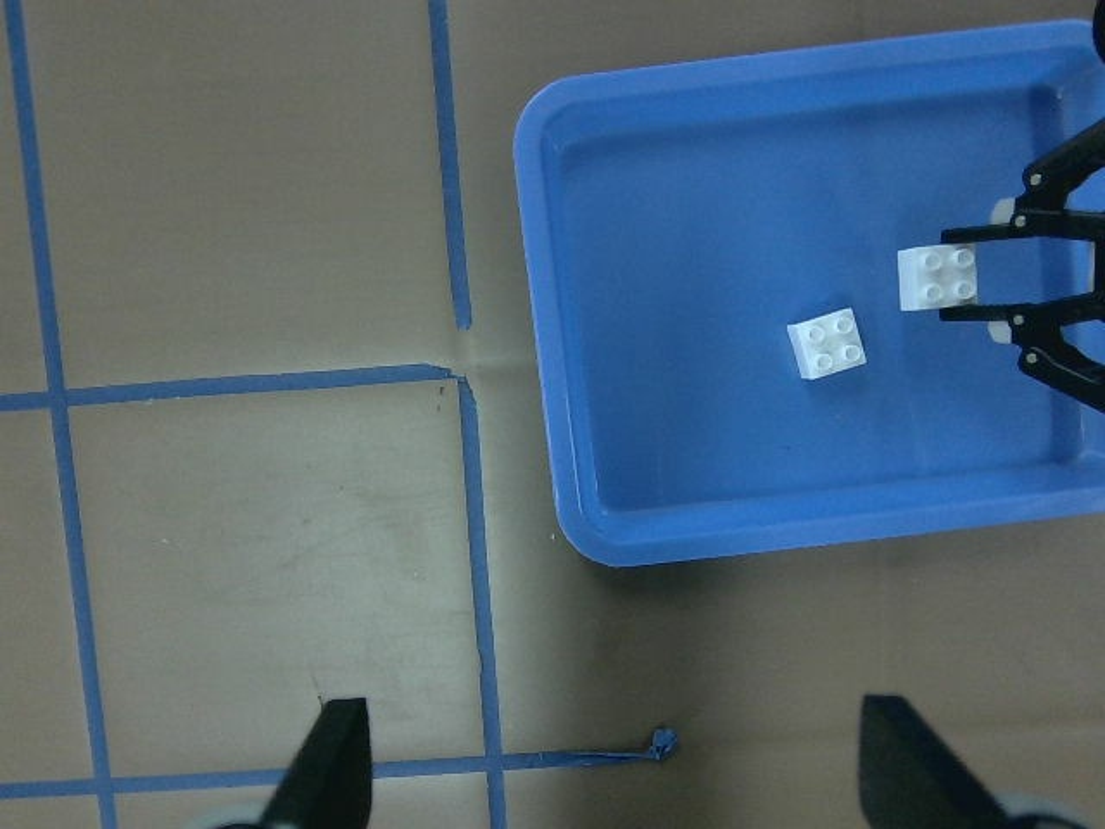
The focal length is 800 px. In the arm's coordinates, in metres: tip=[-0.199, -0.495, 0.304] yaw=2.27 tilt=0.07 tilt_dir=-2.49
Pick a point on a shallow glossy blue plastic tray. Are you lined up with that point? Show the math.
Shallow glossy blue plastic tray: at (715, 202)
Going straight down, the gripper lands at: (582, 499)
Gap right in the image ≈ 0.080 m
Gap up in the image ≈ 0.165 m
Image right, in the arm's axes = (cos(yaw), sin(yaw)) = (cos(2.27), sin(2.27)) = (-0.644, 0.765)
Image up, in the arm's axes = (-sin(yaw), cos(yaw)) = (-0.765, -0.644)
Move = gap right · image right + gap up · image up = 0.080 · (-0.644, 0.765) + 0.165 · (-0.765, -0.644) = (-0.178, -0.045) m
Goal = tip + move = (-0.199, -0.495) + (-0.178, -0.045) = (-0.377, -0.540) m
Length of the move = √((-0.178)² + (-0.045)²) = 0.184 m
Lined up (within 0.02 m)? 0.184 ≥ 0.02, so no
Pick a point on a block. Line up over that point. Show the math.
Block: at (826, 341)
Going straight down, the gripper lands at: (582, 499)
Gap right in the image ≈ 0.138 m
Gap up in the image ≈ 0.084 m
Image right, in the arm's axes = (cos(yaw), sin(yaw)) = (cos(2.27), sin(2.27)) = (-0.644, 0.765)
Image up, in the arm's axes = (-sin(yaw), cos(yaw)) = (-0.765, -0.644)
Move = gap right · image right + gap up · image up = 0.138 · (-0.644, 0.765) + 0.084 · (-0.765, -0.644) = (-0.153, 0.051) m
Goal = tip + move = (-0.199, -0.495) + (-0.153, 0.051) = (-0.352, -0.444) m
Length of the move = √((-0.153)² + 0.051²) = 0.161 m
Lined up before moving (within 0.02 m)? 0.161 ≥ 0.02, so no
